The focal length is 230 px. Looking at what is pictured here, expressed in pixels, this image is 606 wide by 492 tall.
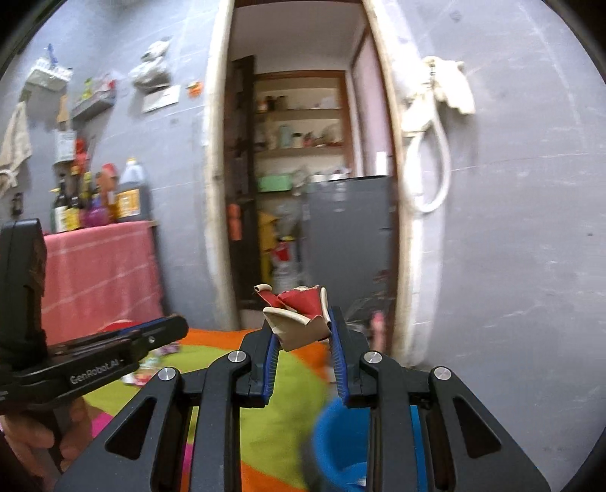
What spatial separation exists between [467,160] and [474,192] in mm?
101

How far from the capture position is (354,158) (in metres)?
1.846

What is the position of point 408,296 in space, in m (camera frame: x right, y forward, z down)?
(0.413, 0.819, 0.168)

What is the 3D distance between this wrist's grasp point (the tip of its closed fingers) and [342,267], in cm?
106.3

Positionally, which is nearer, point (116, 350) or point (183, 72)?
point (116, 350)

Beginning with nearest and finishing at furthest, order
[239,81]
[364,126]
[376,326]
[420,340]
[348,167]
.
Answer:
[420,340], [376,326], [239,81], [364,126], [348,167]

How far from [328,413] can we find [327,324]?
0.302 meters

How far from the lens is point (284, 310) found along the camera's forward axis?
99 millimetres

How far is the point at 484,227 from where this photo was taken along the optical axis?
0.510 meters

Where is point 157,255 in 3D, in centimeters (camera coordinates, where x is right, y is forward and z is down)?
(-54.4, 76.7, 1.2)

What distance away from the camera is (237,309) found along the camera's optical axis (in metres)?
0.912

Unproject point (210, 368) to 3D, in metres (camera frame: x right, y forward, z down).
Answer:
(-0.031, 0.069, 0.040)

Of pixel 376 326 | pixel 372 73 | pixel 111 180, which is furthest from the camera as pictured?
pixel 372 73

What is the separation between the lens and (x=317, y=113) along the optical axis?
185.3 cm

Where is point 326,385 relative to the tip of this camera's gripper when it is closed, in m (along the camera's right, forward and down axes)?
(0.043, 0.222, 0.192)

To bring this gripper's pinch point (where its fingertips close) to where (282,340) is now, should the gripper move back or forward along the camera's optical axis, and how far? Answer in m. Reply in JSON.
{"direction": "back", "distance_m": 0.032}

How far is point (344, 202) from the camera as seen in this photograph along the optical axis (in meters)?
1.116

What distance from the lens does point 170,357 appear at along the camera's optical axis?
0.333 meters

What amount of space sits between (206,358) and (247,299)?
134.1 centimetres

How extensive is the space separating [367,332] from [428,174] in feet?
2.481

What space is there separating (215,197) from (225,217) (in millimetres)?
104

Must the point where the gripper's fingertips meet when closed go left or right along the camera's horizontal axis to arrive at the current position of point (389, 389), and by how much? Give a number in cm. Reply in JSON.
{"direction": "right", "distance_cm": 2.6}

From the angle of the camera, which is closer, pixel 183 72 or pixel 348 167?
pixel 183 72

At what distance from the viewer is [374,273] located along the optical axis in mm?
1178

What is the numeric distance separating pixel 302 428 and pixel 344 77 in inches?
94.64

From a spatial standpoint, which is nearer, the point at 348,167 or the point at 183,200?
the point at 183,200

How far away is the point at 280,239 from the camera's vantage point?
5.938 ft
